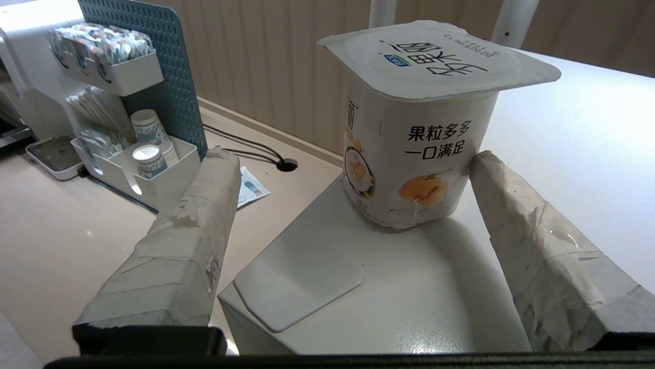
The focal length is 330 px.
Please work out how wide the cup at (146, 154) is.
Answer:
I'd say 5.3 centimetres.
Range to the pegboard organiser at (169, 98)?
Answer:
The depth is 74.6 centimetres.
